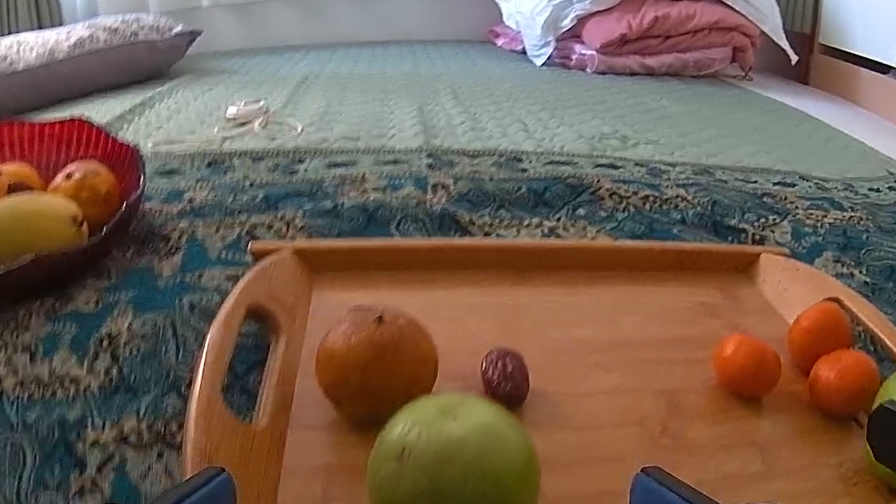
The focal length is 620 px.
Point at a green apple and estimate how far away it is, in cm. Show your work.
Pixel: (453, 479)
Edges: (365, 473), (539, 489)
Span in the image = √((539 - 365)² + (489 - 473)²) = 175 px
Real span ≈ 5.5 cm
Distance = focal length · real span / span in the image = 620 · 5.5 / 175 = 19.5 cm
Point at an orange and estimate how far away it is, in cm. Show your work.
Pixel: (376, 364)
Edges: (325, 395), (424, 327)
Span in the image = √((424 - 325)² + (395 - 327)²) = 120 px
Real span ≈ 5.0 cm
Distance = focal length · real span / span in the image = 620 · 5.0 / 120 = 25.8 cm
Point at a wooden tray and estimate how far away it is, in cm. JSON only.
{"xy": [524, 263], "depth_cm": 38.9}
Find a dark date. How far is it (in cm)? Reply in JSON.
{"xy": [505, 377], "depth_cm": 27.2}
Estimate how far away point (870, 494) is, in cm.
22.3
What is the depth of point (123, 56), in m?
1.08
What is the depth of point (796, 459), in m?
0.24
